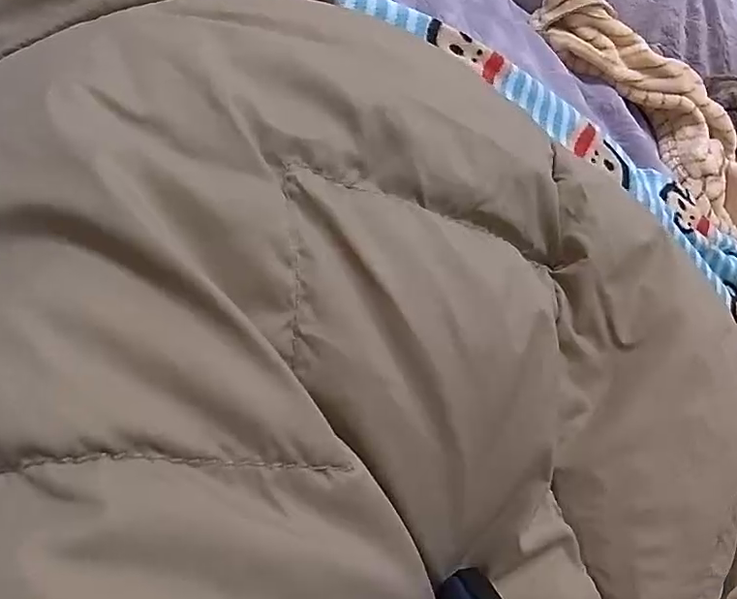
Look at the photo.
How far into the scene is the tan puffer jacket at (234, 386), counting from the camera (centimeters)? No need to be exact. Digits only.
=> 8
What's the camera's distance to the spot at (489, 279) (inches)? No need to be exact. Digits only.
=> 4
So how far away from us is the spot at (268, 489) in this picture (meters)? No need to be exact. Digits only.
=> 0.07
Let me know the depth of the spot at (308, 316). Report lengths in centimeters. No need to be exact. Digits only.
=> 8
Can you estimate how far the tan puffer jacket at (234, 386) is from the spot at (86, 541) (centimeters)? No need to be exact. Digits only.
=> 3
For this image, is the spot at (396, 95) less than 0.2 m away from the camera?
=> yes
